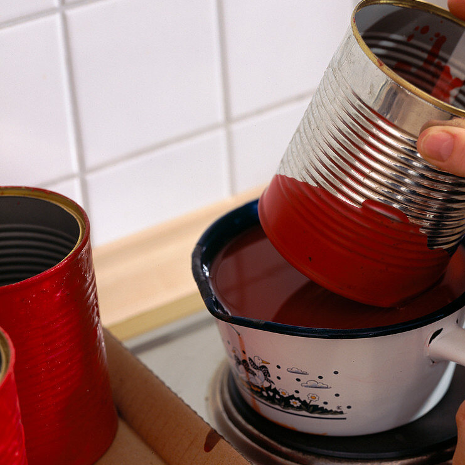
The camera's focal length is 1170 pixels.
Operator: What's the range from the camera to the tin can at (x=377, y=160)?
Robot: about 55.1 cm
